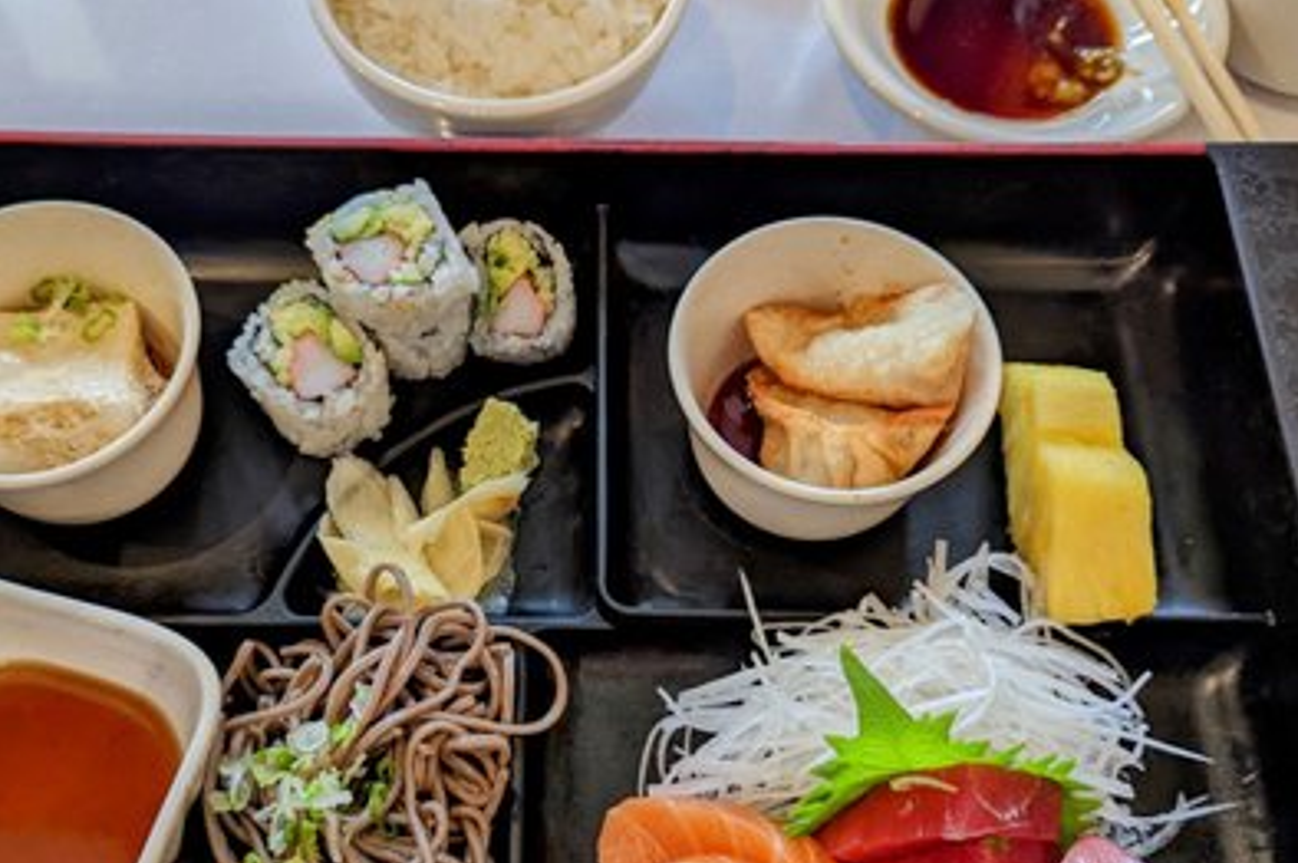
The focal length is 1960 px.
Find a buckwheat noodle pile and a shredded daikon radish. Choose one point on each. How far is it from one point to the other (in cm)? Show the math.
Buckwheat noodle pile: at (357, 844), depth ≈ 41.2 cm
Shredded daikon radish: at (930, 676), depth ≈ 44.3 cm
Offset across the image ≈ 13.1 cm
Depth offset = 44.3 - 41.2 = 3.1 cm
Distance = √(offset across the image² + depth offset²) = √(13.1² + 3.1²) = 13.5 cm
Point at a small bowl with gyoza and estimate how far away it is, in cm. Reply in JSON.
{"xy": [831, 373], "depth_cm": 44.5}
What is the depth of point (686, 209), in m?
0.483
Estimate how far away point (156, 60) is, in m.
0.538
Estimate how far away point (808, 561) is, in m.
0.463
